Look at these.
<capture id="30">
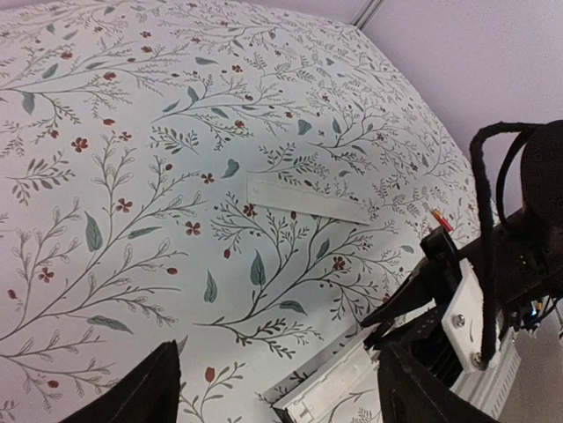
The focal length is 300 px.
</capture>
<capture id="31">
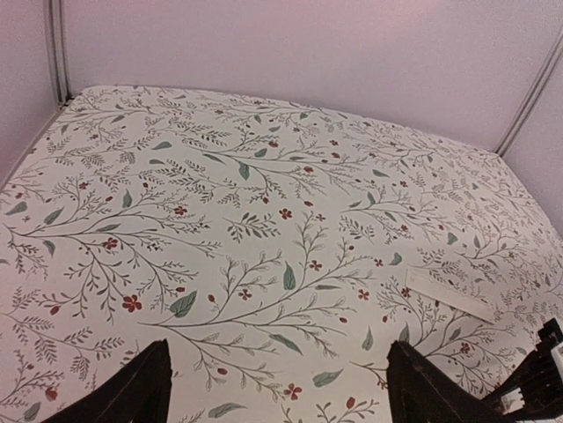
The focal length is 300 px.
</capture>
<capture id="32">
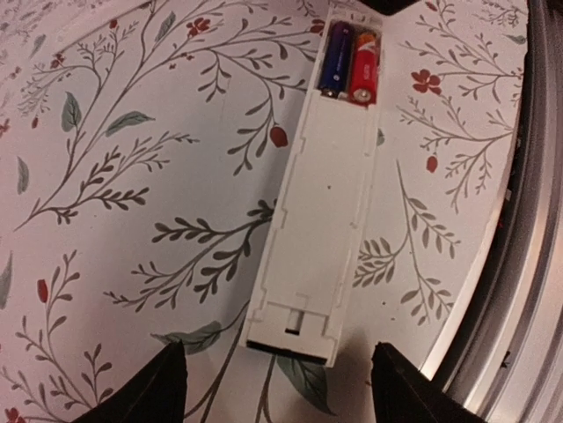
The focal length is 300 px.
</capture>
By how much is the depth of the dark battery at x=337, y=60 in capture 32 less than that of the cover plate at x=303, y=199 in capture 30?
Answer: 20.2 cm.
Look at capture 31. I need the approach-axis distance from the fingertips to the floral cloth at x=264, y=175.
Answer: ~33.0 cm.
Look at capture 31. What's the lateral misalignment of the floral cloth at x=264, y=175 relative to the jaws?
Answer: Left 2.2 cm.
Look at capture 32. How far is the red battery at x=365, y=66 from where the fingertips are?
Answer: ~11.4 cm.
